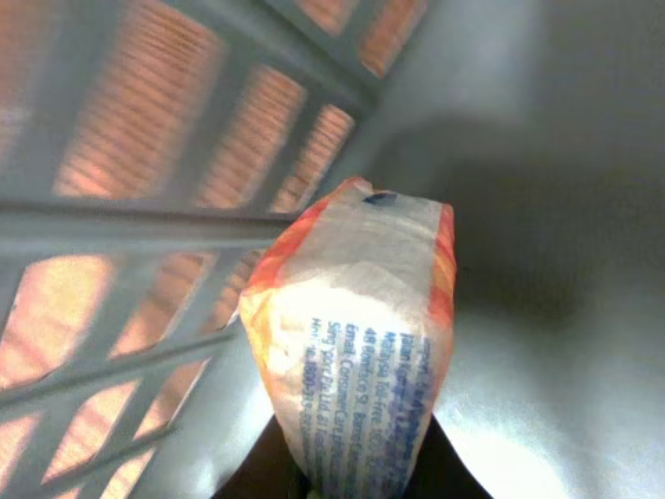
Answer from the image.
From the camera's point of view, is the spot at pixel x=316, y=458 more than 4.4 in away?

No

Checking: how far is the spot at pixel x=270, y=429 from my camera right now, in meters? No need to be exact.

0.07 m

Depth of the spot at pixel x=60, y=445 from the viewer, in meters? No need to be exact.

0.09 m

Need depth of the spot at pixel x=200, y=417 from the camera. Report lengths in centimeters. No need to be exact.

14 cm

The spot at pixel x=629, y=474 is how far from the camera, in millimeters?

106 mm

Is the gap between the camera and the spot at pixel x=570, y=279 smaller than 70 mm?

No

